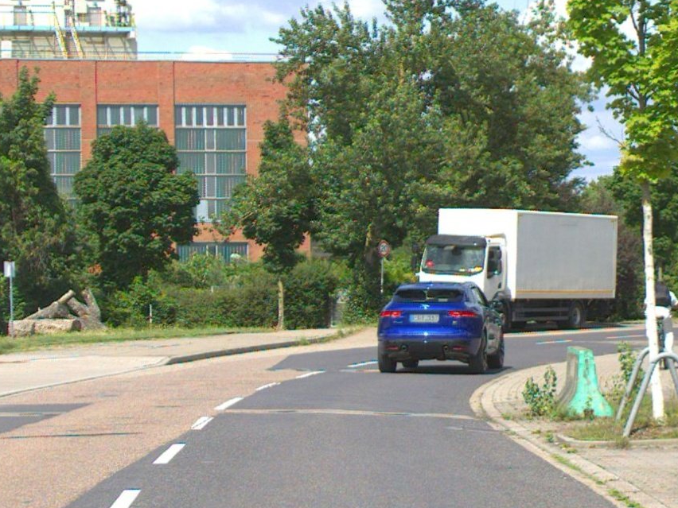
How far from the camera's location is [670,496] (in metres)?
19.8

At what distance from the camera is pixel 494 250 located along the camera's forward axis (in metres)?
77.8

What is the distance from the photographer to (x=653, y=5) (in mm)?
26328

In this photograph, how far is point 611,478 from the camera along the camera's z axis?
2157 centimetres

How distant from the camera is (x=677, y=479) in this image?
70.4 feet

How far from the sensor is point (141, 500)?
18448mm

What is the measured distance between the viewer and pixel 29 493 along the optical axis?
19.4m

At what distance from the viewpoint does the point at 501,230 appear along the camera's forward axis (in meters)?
78.0
